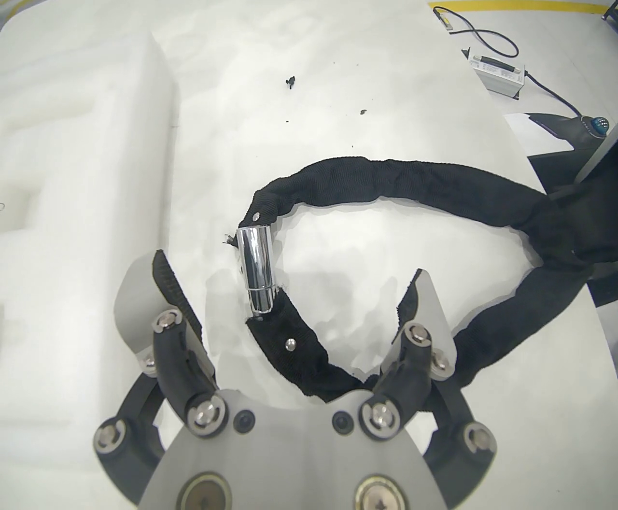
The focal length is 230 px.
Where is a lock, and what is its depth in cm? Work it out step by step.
Location: (256, 271)
Endpoints: (252, 226), (263, 313)
Span in the image = sqrt((263 - 252)**2 + (313 - 226)**2) = 88 px
Real span ~ 4.9 cm
Depth = focal length * real span / span in the image = 230 * 4.9 / 88 = 12.8 cm
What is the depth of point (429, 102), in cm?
20.1
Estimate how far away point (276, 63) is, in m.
0.220
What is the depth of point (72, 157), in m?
0.156
